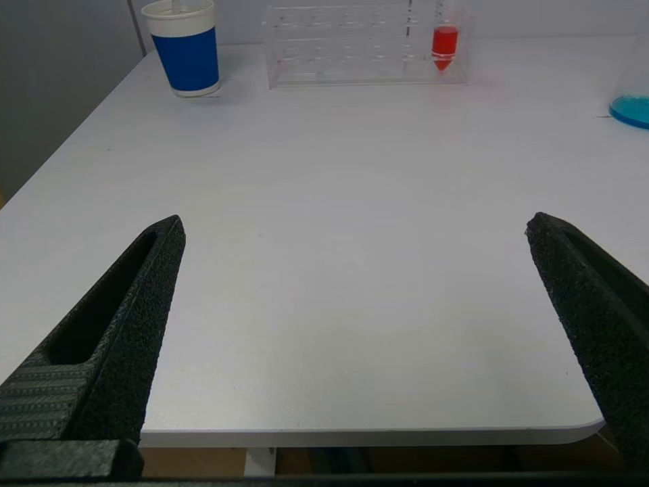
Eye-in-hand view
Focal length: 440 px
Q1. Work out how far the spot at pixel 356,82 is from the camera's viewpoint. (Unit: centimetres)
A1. 54.4 centimetres.

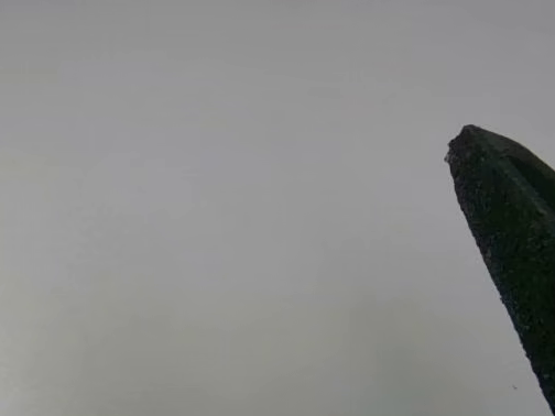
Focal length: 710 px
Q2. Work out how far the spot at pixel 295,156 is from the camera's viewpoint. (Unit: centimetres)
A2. 33.5 centimetres.

